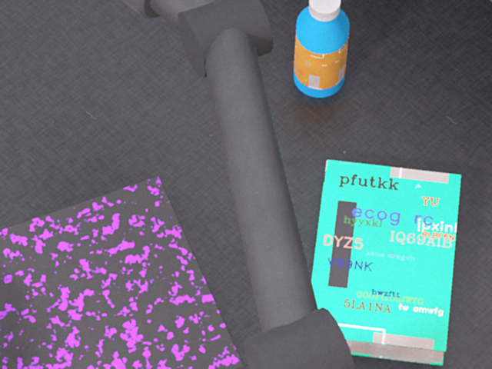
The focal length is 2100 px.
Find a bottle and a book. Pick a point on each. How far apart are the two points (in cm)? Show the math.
Bottle: at (320, 48), depth ≈ 204.2 cm
Book: at (387, 258), depth ≈ 198.9 cm
Offset in the image plane ≈ 21.1 cm
Depth offset = 204.2 − 198.9 = 5.3 cm
Distance = √(offset in the image plane² + depth offset²) = √(21.1² + 5.3²) = 21.8 cm
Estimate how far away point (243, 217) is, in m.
1.667
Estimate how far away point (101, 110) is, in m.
2.106
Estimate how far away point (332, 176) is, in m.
2.034
